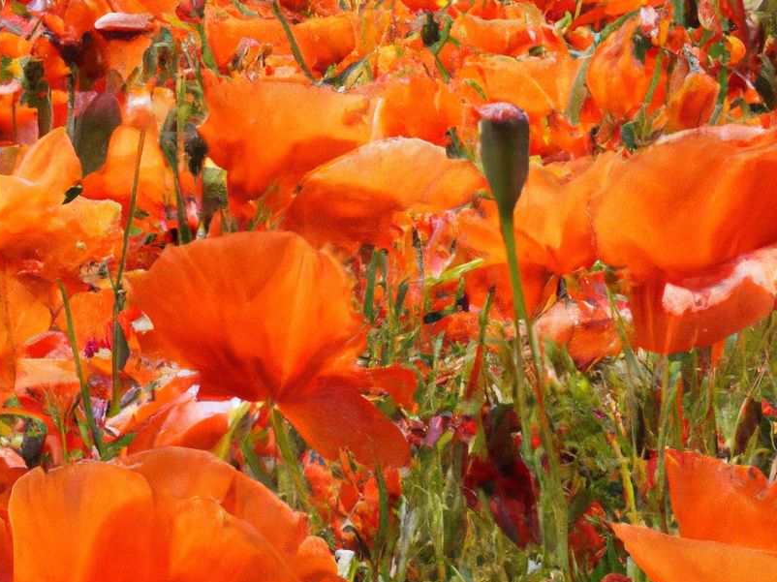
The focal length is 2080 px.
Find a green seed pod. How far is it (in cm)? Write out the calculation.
Position in the image: (504, 152)
Edge pixels: (501, 103), (509, 219)
Span in pixels = sqrt((509 - 501)^2 + (219 - 103)^2) = 116 px
True span ≈ 2.7 cm
Distance = focal length * true span / span in pixels = 2080 * 2.7 / 116 = 48.4 cm
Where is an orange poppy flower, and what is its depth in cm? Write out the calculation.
Position in the image: (270, 334)
Edge pixels: (165, 251), (407, 447)
Span in pixels = sqrt((407 - 165)^2 + (447 - 251)^2) = 311 px
True span ≈ 7.7 cm
Distance = focal length * true span / span in pixels = 2080 * 7.7 / 311 = 51.5 cm
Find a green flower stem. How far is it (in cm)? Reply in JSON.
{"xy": [541, 407], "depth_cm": 49.8}
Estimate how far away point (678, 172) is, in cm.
53.1
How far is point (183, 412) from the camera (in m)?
0.534
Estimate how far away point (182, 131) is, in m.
0.649
